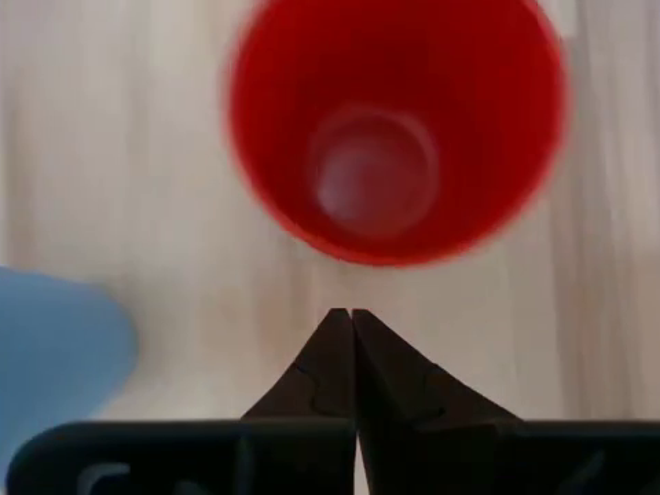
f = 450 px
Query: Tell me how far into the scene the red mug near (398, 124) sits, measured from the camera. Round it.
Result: Approximately 7 inches.
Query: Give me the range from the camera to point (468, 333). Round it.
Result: Approximately 8 inches.
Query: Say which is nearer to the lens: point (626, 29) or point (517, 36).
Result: Point (517, 36).
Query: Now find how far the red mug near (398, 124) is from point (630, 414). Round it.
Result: Approximately 6 inches.
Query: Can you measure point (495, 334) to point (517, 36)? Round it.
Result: Approximately 5 inches.
